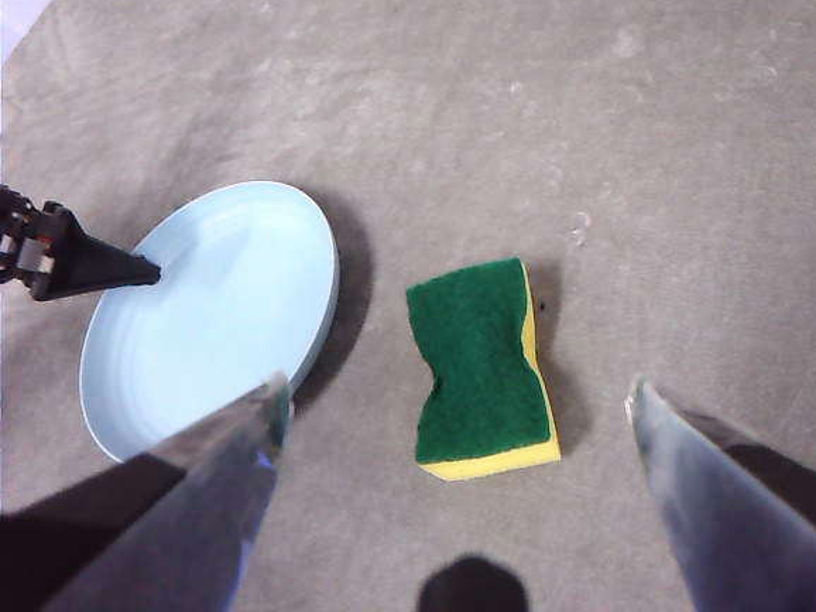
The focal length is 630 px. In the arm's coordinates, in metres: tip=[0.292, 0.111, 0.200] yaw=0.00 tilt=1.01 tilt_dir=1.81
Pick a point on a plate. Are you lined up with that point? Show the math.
Plate: at (240, 307)
Going straight down, the gripper lands at: (605, 555)
Error right in the picture ~ -0.222 m
Error up in the picture ~ 0.161 m
Picture right, in the arm's axes = (cos(yaw), sin(yaw)) = (cos(0.00), sin(0.00)) = (1.000, 0.000)
Picture up, in the arm's axes = (-sin(yaw), cos(yaw)) = (0.000, 1.000)
Move = error right * picture right + error up * picture up = -0.222 * (1.000, 0.000) + 0.161 * (0.000, 1.000) = (-0.222, 0.161) m
Target = tip + move = (0.292, 0.111) + (-0.222, 0.161) = (0.070, 0.272) m
Length of the move = sqrt((-0.222)**2 + 0.161**2) = 0.274 m
Lined up (within 0.02 m)? 0.274 >= 0.02, so no
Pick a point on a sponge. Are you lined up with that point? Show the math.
Sponge: at (487, 424)
Going straight down, the gripper lands at: (605, 555)
Error right in the picture ~ -0.042 m
Error up in the picture ~ 0.050 m
Picture right, in the arm's axes = (cos(yaw), sin(yaw)) = (cos(0.00), sin(0.00)) = (1.000, 0.000)
Picture up, in the arm's axes = (-sin(yaw), cos(yaw)) = (0.000, 1.000)
Move = error right * picture right + error up * picture up = -0.042 * (1.000, 0.000) + 0.050 * (0.000, 1.000) = (-0.042, 0.050) m
Target = tip + move = (0.292, 0.111) + (-0.042, 0.050) = (0.250, 0.161) m
Length of the move = sqrt((-0.042)**2 + 0.050**2) = 0.065 m
Lined up (within 0.02 m)? 0.065 >= 0.02, so no
